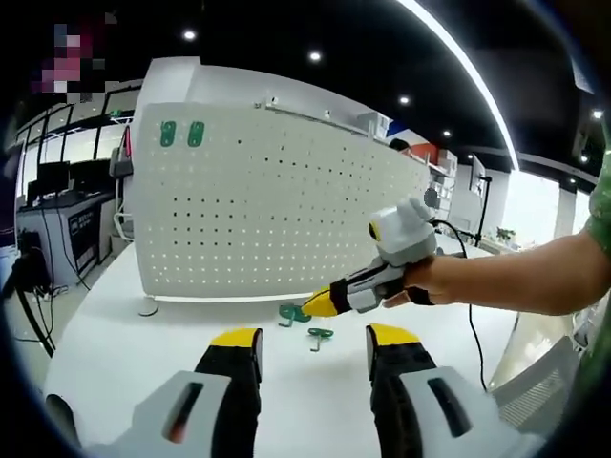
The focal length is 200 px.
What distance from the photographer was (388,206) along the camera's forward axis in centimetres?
47.7

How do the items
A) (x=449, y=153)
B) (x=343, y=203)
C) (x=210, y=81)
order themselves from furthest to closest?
1. (x=449, y=153)
2. (x=210, y=81)
3. (x=343, y=203)

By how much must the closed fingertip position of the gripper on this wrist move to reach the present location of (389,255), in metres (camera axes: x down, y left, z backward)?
(-0.026, -0.089, -0.085)

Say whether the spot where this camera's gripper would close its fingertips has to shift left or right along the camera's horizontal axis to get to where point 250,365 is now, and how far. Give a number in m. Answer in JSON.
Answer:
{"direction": "left", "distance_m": 0.023}

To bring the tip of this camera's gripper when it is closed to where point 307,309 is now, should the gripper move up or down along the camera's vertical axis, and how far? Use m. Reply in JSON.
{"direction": "down", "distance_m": 0.043}

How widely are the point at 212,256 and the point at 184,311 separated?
0.411ft

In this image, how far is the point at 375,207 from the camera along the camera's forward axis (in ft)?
1.509

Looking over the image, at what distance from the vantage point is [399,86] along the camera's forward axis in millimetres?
2326

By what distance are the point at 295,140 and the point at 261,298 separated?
1.075 feet

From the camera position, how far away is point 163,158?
25.2 centimetres

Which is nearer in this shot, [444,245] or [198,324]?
[198,324]

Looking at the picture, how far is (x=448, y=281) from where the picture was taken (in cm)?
19.0

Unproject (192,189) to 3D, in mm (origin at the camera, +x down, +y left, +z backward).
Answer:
(-74, 198, -290)

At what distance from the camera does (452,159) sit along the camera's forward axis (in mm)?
3932

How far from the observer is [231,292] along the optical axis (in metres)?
0.374

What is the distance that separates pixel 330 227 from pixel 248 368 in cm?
37.0

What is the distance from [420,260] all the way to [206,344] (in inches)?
12.89

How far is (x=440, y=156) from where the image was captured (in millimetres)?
4018

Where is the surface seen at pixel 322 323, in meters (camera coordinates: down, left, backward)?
(0.176, -0.022, -0.364)

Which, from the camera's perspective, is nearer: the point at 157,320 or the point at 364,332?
the point at 157,320

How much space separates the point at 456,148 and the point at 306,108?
388.3cm

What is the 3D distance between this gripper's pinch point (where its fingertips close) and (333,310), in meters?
0.110

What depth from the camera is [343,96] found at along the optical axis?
108.97 inches

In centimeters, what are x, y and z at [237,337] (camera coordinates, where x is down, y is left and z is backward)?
(5.4, 3.8, -9.0)

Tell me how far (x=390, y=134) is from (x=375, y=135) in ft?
3.637

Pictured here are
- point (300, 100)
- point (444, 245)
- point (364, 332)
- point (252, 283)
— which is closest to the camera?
point (364, 332)
